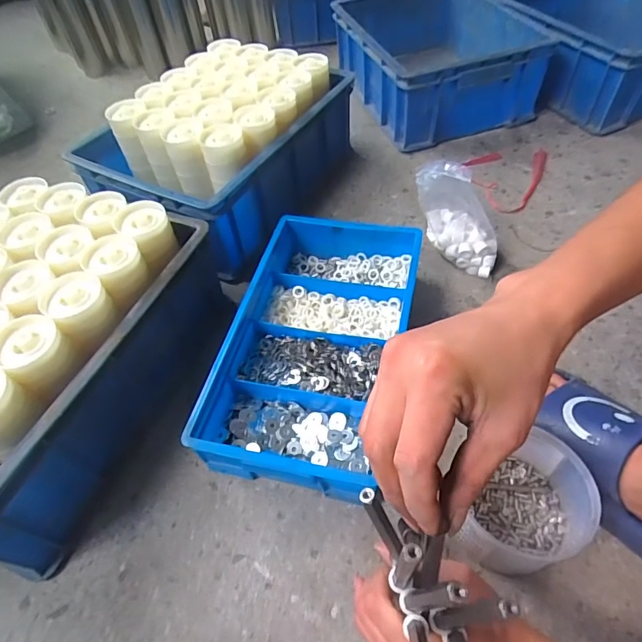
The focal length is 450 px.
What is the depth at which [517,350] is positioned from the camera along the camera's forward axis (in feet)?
0.757

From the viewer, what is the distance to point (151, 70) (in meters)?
1.138

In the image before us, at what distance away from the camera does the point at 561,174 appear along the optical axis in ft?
2.577

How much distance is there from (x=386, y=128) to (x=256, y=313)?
54.1 cm

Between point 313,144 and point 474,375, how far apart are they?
0.595 m

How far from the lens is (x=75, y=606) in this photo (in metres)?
0.436

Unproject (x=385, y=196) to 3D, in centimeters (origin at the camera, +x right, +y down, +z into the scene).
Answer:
(11.3, -21.8, 78.4)

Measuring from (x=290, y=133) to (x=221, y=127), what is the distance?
0.321 feet

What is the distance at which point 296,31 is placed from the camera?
1207 millimetres

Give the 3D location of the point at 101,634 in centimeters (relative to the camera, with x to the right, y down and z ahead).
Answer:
(-20.5, 29.3, 41.9)

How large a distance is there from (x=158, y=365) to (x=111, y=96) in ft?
2.871

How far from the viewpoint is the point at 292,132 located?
25.84 inches

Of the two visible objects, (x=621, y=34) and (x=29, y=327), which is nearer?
(x=29, y=327)

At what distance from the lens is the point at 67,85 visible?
1167mm

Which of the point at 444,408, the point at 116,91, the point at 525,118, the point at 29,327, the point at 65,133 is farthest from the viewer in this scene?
the point at 116,91

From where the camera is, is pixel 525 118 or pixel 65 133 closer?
pixel 525 118

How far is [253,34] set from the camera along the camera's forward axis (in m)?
1.198

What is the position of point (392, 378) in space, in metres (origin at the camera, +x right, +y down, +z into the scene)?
(0.037, 0.030, 0.235)

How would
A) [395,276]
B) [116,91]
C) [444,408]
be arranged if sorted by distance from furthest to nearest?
1. [116,91]
2. [395,276]
3. [444,408]

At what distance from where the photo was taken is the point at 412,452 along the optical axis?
0.706ft

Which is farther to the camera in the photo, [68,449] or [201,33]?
[201,33]

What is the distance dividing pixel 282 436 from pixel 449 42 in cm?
101.9

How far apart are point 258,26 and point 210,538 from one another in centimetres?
123.0
